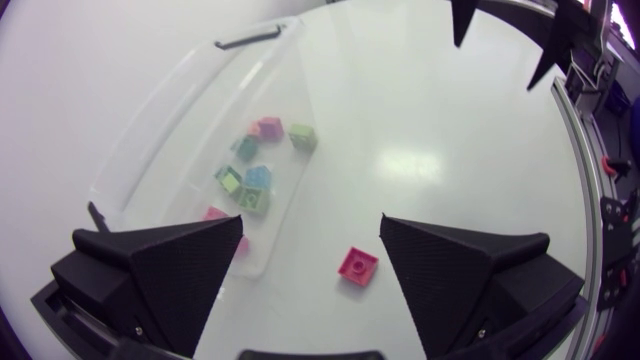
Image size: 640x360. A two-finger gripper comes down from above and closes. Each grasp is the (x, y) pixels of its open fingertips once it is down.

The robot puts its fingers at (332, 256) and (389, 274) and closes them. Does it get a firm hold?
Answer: Yes

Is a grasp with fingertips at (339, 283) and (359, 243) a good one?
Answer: Yes

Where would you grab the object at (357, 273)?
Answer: [[337, 257], [381, 279]]

